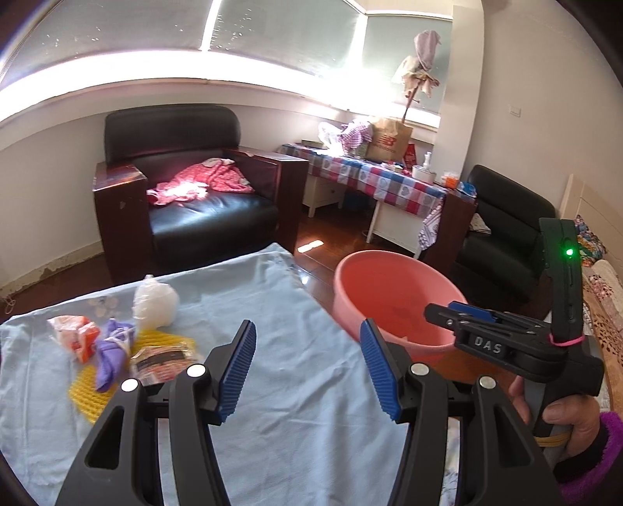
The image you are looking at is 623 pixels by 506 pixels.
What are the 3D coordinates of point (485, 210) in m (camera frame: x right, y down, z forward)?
(1.226, -0.375, 1.313)

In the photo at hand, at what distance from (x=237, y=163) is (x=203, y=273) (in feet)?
3.31

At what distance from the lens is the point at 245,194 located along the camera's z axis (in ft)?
3.46

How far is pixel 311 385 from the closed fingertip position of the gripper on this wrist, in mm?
136

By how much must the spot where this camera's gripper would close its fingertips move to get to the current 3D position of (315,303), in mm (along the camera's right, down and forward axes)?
(8, 18, 189)

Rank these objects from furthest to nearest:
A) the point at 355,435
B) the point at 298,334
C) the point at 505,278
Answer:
the point at 505,278, the point at 298,334, the point at 355,435

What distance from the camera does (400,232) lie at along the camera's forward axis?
58.63 inches

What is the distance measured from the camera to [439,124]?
1448mm

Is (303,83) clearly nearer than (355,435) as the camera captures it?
No

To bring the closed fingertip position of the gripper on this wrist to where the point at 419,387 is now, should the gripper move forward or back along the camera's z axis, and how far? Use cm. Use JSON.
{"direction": "back", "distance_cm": 6.4}

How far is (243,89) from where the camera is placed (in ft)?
3.99

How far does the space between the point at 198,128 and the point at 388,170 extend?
1.19 meters

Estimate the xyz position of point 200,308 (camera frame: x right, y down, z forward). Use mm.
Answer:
(-145, 58, 294)

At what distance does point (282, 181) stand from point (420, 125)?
1483 mm

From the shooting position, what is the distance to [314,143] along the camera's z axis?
183.1cm

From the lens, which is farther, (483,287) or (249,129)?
(249,129)

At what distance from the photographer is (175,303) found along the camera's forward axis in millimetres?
257

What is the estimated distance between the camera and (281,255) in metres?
0.41

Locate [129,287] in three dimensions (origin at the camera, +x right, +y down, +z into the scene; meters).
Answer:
(-0.253, 0.033, 0.267)

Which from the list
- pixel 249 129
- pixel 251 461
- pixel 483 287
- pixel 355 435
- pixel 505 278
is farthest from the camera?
pixel 249 129

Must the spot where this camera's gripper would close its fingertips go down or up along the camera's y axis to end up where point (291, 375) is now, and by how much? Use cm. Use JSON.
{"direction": "down", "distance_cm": 8.4}

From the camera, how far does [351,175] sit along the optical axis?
1517 mm

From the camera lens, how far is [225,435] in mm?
168

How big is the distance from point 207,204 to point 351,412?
36.18 inches

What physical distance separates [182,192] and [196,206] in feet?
0.47

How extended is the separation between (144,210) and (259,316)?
1.924ft

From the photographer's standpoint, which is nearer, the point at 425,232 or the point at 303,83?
the point at 425,232
